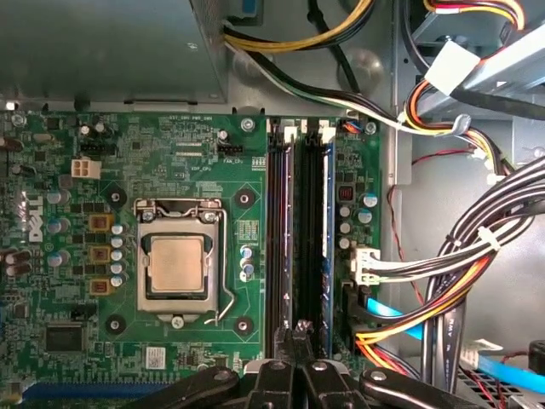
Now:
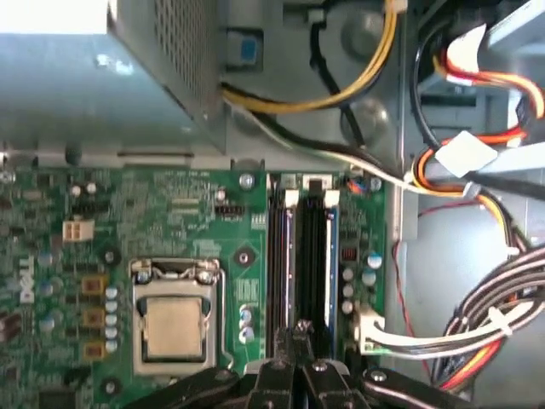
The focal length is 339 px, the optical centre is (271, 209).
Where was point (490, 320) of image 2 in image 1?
[479, 239]
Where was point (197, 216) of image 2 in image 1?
[200, 159]
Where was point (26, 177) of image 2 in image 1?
[37, 121]
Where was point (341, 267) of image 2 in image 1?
[338, 205]
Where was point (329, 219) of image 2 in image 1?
[326, 155]
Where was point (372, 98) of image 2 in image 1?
[366, 49]
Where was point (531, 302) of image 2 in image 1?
[518, 219]
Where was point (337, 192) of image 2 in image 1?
[333, 129]
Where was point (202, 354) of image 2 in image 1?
[204, 290]
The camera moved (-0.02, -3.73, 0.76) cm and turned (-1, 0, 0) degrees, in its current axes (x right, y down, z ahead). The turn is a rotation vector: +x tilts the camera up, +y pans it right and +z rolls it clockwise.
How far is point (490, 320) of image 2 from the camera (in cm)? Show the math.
Same point in image 1: (479, 239)
Lens distortion: small
Corrected for the turn = (479, 239) rotated by (1, 0, 0) degrees = (479, 233)
Shift in y = 233 − 320 = -87 px
Pixels from centre = 233 − 209 = 24 px
Depth = (focal length × move down − pixels from centre × move ahead) / shift = (339 × (-3.73) − 24 × 0.76) / (-87) = (-1264.47 − 18.24) / (-87) = -1282.71 / (-87) = 14.7 cm
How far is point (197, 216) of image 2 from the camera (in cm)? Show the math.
Same point in image 1: (200, 159)
Lens distortion: small
Corrected for the turn = (200, 159) rotated by (1, 0, 0) degrees = (200, 153)
Shift in y = 153 − 216 = -63 px
Pixels from centre = 153 − 209 = -56 px
Depth = (focal length × move down − pixels from centre × move ahead) / shift = (339 × (-3.73) − (-56) × 0.76) / (-63) = (-1264.47 − (-42.56)) / (-63) = -1221.91 / (-63) = 19.4 cm
